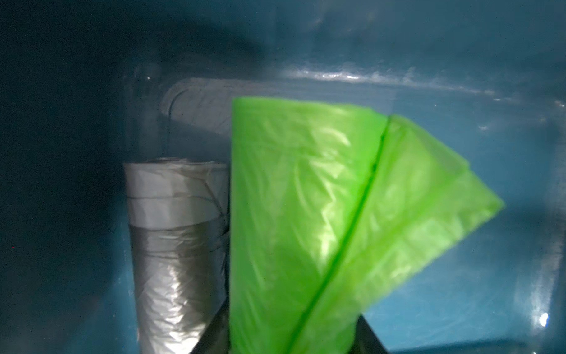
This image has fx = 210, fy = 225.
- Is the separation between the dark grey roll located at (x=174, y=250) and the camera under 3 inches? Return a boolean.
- False
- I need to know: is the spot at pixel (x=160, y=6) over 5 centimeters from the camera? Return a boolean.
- True
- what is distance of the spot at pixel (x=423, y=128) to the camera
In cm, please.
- About 14.5 centimeters
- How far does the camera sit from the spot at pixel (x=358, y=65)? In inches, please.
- About 5.1 inches
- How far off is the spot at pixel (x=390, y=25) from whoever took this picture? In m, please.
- About 0.102 meters
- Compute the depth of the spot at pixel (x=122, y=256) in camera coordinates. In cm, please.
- About 12.0 centimeters
